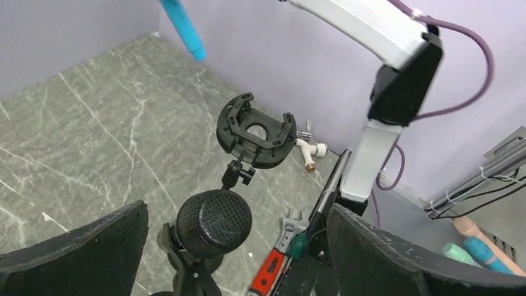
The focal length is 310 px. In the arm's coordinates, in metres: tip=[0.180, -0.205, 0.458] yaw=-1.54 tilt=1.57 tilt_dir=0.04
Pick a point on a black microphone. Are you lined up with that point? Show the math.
Black microphone: pixel (213, 224)
Going straight down, the gripper lands at: (219, 241)
Offset right in the picture ≈ -0.005 m
Offset up in the picture ≈ 0.008 m
Picture right, in the arm's axes = (cos(yaw), sin(yaw)) = (cos(-1.54), sin(-1.54)) = (0.031, -1.000)
Picture up, in the arm's axes = (-sin(yaw), cos(yaw)) = (1.000, 0.031)
Move = offset right × picture right + offset up × picture up = -0.005 × (0.031, -1.000) + 0.008 × (1.000, 0.031) = (0.008, 0.005) m
Goal = tip + move = (0.180, -0.205) + (0.008, 0.005) = (0.188, -0.200) m
Length of the move = √(0.008² + 0.005²) = 0.009 m
Lined up (within 0.02 m)? 0.009 < 0.02, so yes
